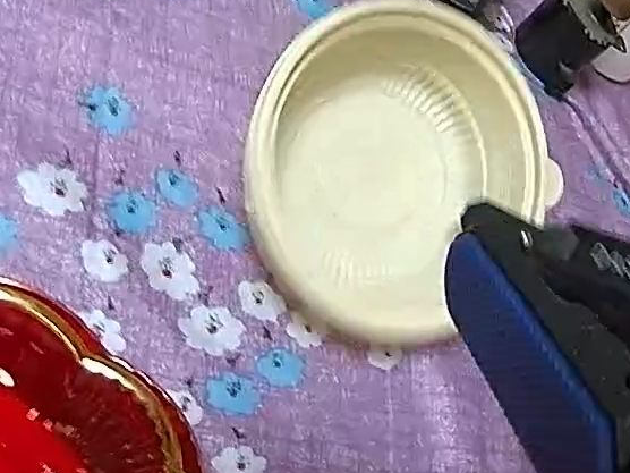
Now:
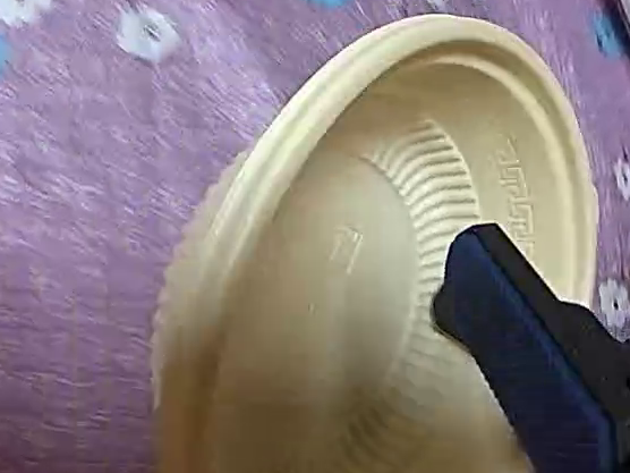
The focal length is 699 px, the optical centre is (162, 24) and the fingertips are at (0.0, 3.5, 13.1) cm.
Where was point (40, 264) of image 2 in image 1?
out of view
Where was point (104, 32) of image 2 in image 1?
[360, 353]
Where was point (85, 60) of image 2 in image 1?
[349, 372]
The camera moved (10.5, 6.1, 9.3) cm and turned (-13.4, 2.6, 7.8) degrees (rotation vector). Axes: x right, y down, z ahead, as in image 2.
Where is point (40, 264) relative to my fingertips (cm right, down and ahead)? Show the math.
Same point in image 1: out of view, so can't triangulate
Depth: about 17.1 cm
Right of the camera: about -3.2 cm
Down from the camera: about 6.2 cm
From the fingertips = (right, down, depth) - fingertips = (-3.2, 6.2, 17.1) - (0.0, 3.5, 13.1) = (-3.2, 2.7, 4.0) cm
Between the fingers? no
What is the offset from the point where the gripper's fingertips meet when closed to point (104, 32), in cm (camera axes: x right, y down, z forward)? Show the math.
Same point in image 1: (360, 353)
Lens distortion: too large to triangulate
Depth: about 20.8 cm
Right of the camera = (x - centre x) * depth / focal length = (104 - 162) * 20.8 / 699 = -1.7 cm
Down from the camera = (y - centre y) * depth / focal length = (32 - 24) * 20.8 / 699 = 0.2 cm
From the fingertips = (right, down, depth) - fingertips = (-1.7, 0.2, 20.8) - (0.0, 3.5, 13.1) = (-1.7, -3.3, 7.7) cm
Between the fingers? no
